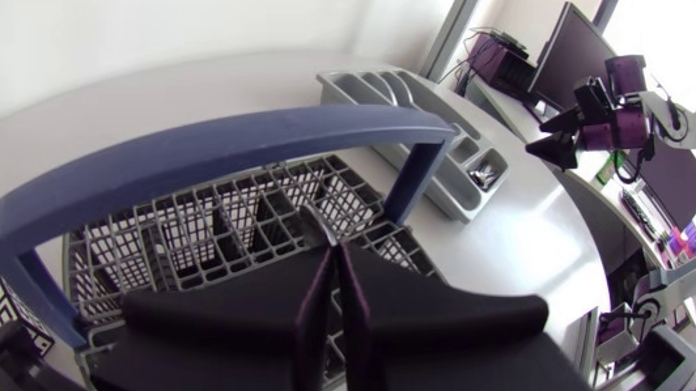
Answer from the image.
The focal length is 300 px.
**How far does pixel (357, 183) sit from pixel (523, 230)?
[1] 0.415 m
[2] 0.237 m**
[1] 0.415 m

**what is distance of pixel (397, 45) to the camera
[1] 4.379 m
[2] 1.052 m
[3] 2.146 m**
[2] 1.052 m

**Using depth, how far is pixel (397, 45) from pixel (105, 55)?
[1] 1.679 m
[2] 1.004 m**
[2] 1.004 m

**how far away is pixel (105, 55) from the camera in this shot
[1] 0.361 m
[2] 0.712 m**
[1] 0.361 m

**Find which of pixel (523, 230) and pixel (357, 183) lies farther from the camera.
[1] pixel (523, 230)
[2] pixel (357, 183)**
[1] pixel (523, 230)

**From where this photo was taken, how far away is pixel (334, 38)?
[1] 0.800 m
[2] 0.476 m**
[1] 0.800 m

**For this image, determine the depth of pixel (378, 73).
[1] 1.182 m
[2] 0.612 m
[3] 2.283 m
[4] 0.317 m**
[2] 0.612 m

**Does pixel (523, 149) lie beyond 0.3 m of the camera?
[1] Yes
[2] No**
[1] Yes

